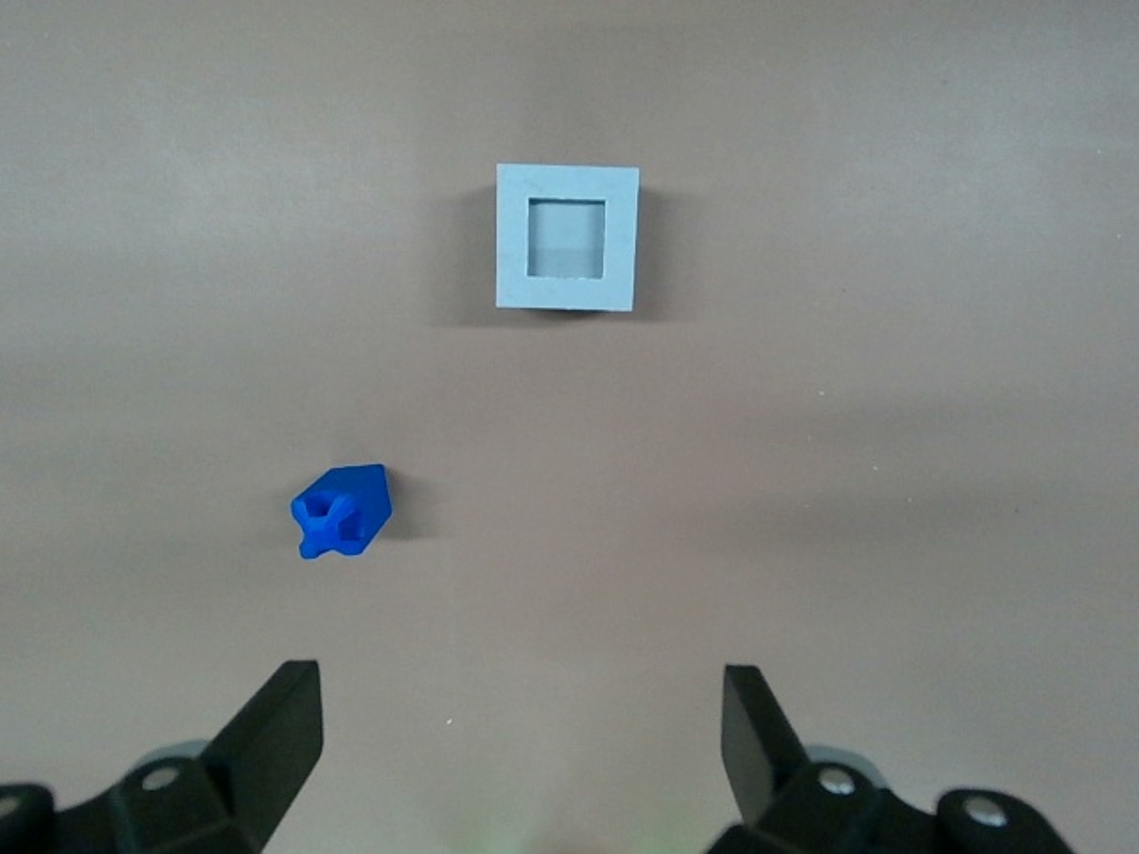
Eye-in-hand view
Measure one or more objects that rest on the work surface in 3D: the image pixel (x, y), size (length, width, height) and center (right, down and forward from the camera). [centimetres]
blue plastic block: [346, 507], [5.0, 5.0, 9.0], [-16.8, 6.0, 52.2] cm

